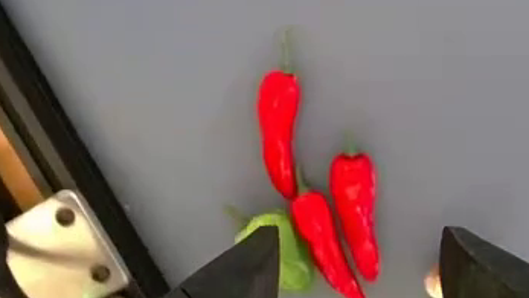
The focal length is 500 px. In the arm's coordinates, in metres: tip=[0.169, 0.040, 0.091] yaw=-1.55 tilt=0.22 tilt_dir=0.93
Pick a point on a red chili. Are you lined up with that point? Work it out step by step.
Red chili: pixel (351, 168)
Spot straight below the gripper: (368, 155)
Gap right in the image ≈ -0.007 m
Gap up in the image ≈ -0.006 m
Image right, in the arm's axes = (cos(yaw), sin(yaw)) = (cos(-1.55), sin(-1.55)) = (0.021, -1.000)
Image up, in the arm's axes = (-sin(yaw), cos(yaw)) = (1.000, 0.021)
Move = gap right × image right + gap up × image up = -0.007 × (0.021, -1.000) + (-0.006) × (1.000, 0.021) = (-0.006, 0.007) m
Target = tip + move = (0.169, 0.040) + (-0.006, 0.007) = (0.163, 0.047) m
Length of the move = √((-0.006)² + 0.007²) = 0.009 m
Lined up (within 0.02 m)? 0.009 < 0.02, so yes
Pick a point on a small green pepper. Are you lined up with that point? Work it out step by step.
Small green pepper: pixel (293, 255)
Spot straight below the gripper: (368, 155)
Gap right in the image ≈ -0.033 m
Gap up in the image ≈ -0.047 m
Image right, in the arm's axes = (cos(yaw), sin(yaw)) = (cos(-1.55), sin(-1.55)) = (0.021, -1.000)
Image up, in the arm's axes = (-sin(yaw), cos(yaw)) = (1.000, 0.021)
Move = gap right × image right + gap up × image up = -0.033 × (0.021, -1.000) + (-0.047) × (1.000, 0.021) = (-0.048, 0.032) m
Target = tip + move = (0.169, 0.040) + (-0.048, 0.032) = (0.121, 0.072) m
Length of the move = √((-0.048)² + 0.032²) = 0.058 m
Lined up (within 0.02 m)? 0.058 ≥ 0.02, so no
